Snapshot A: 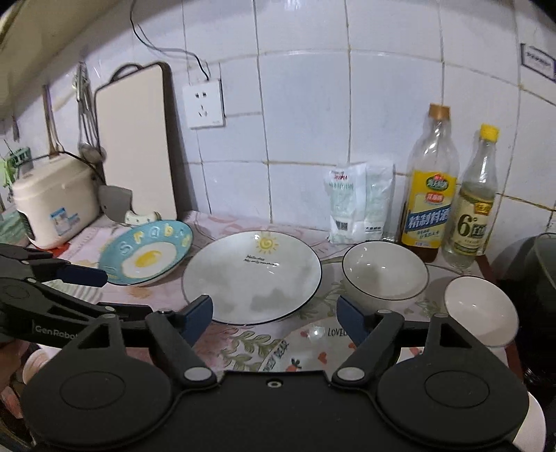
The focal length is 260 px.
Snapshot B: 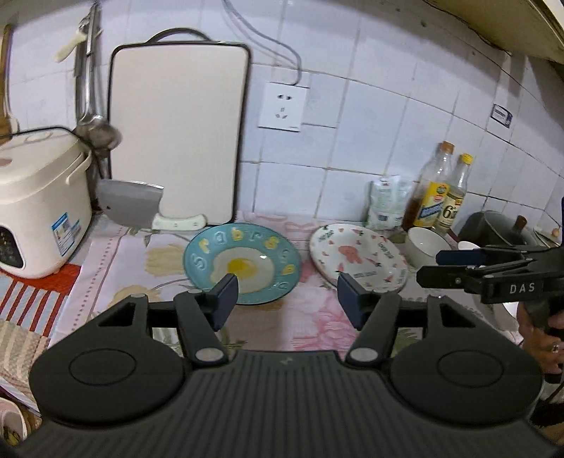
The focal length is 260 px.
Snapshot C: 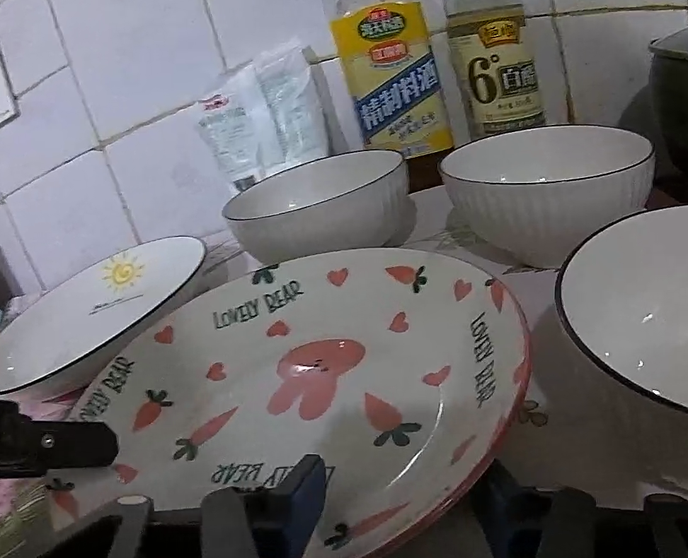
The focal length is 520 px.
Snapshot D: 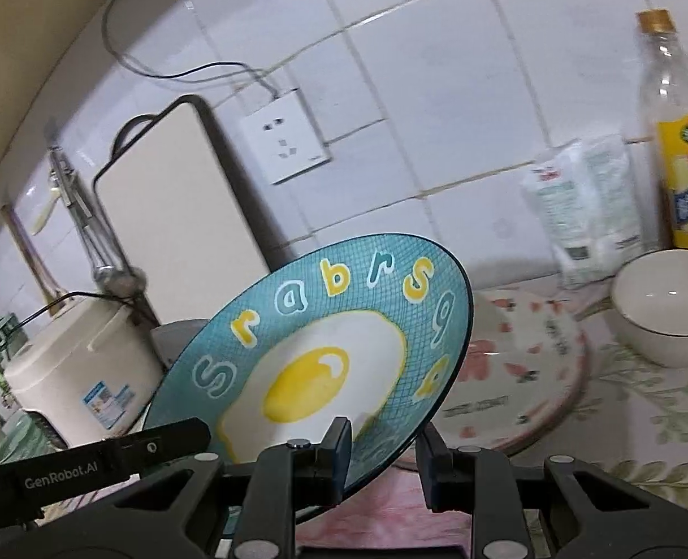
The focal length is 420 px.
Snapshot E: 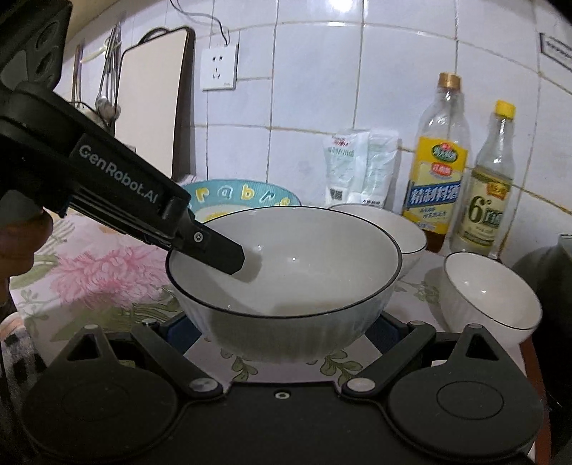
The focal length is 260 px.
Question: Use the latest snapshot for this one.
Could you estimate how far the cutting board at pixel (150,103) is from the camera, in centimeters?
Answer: Maybe 49.7 cm.

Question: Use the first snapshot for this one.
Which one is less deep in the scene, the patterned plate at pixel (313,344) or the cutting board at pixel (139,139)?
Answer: the patterned plate

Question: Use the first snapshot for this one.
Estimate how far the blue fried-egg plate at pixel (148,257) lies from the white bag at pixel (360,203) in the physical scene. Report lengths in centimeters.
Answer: It comes to 39.9 cm.

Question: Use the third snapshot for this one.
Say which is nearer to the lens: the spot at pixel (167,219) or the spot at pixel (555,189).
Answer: The spot at pixel (555,189) is nearer the lens.

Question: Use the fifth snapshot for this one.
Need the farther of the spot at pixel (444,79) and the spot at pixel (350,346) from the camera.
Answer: The spot at pixel (444,79) is the farther one.

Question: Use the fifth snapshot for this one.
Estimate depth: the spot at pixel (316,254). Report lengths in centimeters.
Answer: Depth: 17.3 cm.

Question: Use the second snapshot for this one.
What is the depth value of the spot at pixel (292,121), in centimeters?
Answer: Maybe 50.4 cm.

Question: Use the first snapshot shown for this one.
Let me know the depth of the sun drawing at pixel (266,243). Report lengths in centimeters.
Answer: It's 44.4 cm away.

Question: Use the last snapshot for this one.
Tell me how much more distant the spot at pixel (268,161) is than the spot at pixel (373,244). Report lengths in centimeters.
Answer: By about 34.4 cm.

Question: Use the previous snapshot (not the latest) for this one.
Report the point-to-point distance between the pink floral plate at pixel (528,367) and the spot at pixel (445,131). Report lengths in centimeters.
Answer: I'd say 25.4 cm.

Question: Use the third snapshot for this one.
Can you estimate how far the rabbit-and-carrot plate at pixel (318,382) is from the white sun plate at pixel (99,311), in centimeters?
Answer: That's roughly 27.3 cm.

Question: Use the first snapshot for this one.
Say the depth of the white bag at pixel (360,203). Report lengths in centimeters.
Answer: Close to 41.1 cm.

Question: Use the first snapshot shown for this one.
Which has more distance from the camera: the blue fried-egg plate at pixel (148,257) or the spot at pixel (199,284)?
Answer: The blue fried-egg plate at pixel (148,257) is the farther one.

